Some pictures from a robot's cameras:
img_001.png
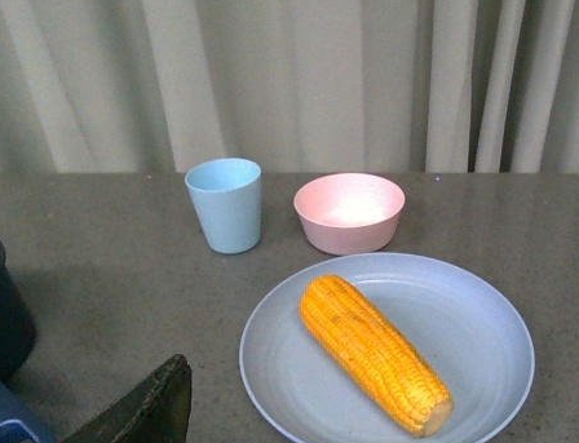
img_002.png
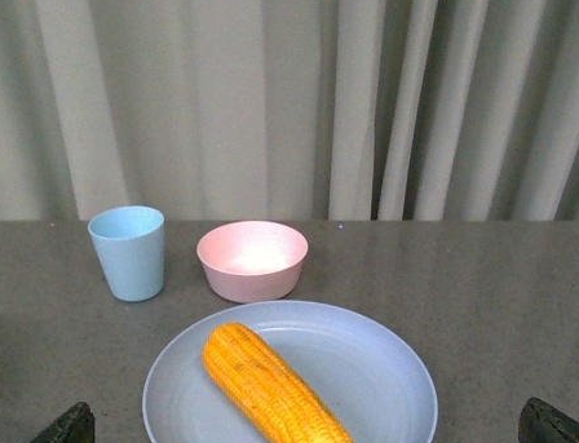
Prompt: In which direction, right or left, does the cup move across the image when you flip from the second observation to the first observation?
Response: right

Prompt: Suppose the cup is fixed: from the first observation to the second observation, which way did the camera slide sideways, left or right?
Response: right

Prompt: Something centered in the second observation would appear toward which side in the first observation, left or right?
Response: right

